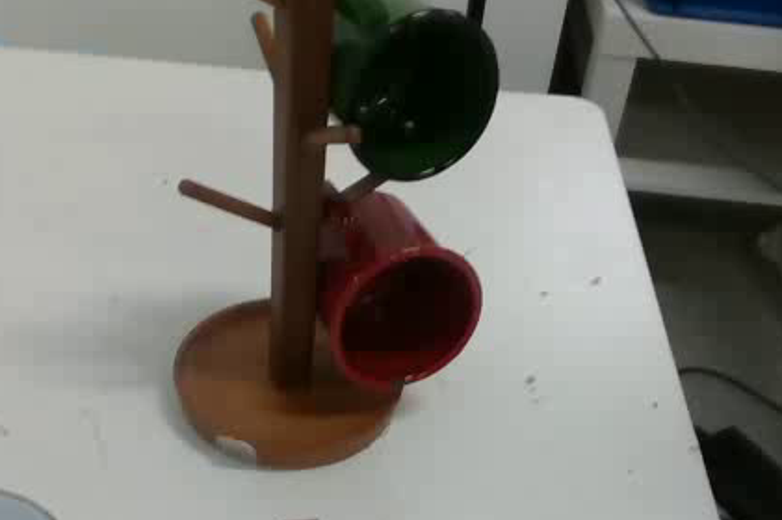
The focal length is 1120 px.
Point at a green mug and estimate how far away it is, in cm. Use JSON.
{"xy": [415, 65], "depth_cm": 63.8}
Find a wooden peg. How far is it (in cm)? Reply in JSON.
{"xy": [229, 205], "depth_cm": 61.6}
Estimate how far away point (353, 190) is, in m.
0.648
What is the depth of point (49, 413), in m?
0.702
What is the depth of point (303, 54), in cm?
56.0
